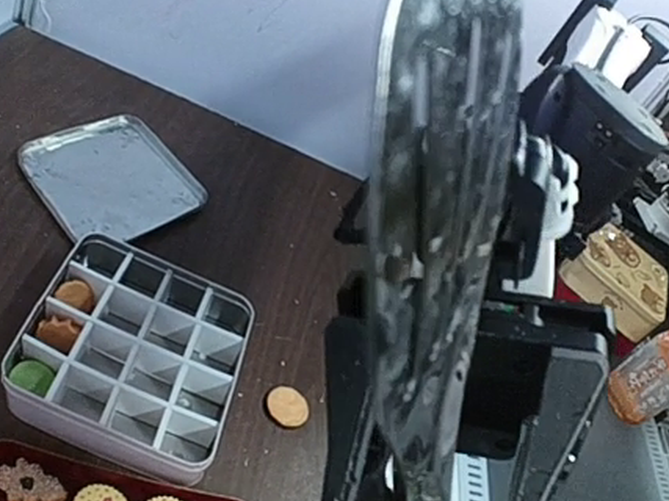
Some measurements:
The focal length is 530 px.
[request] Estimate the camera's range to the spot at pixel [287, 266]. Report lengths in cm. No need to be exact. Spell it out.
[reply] sixty-four centimetres
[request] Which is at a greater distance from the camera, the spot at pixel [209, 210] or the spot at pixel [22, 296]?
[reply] the spot at pixel [209, 210]
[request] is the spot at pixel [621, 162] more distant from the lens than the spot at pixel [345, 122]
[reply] no
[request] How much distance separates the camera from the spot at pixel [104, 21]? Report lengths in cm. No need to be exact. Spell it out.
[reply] seventy-eight centimetres
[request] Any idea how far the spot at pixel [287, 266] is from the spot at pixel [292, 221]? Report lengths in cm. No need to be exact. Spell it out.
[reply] eight centimetres
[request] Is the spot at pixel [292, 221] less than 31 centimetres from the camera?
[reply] no
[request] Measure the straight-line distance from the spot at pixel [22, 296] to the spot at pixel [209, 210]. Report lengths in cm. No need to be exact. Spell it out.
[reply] twenty-six centimetres
